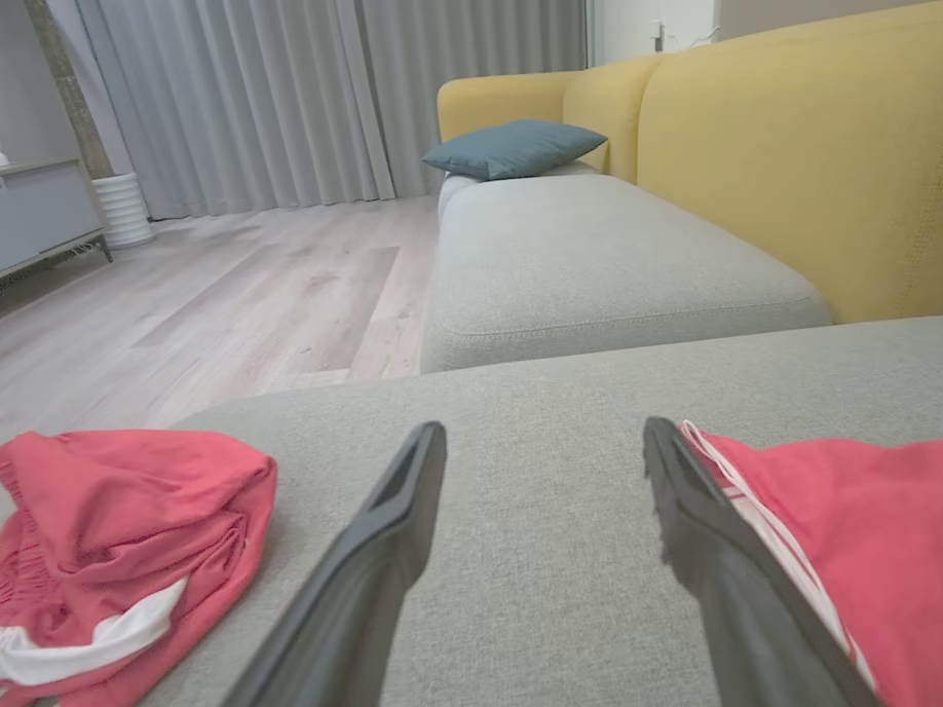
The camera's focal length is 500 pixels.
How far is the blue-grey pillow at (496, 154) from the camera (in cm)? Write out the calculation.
Physical size: about 53.8 cm
Edge pixels: (439, 169), (591, 131)
Size in the image = sqrt((591 - 439)^2 + (169 - 131)^2) = 157 px
Depth = focal length * physical size / size in the image = 500 * 53.8 / 157 = 171.3 cm
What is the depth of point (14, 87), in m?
2.22
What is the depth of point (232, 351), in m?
1.42
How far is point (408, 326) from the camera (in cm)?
151.3
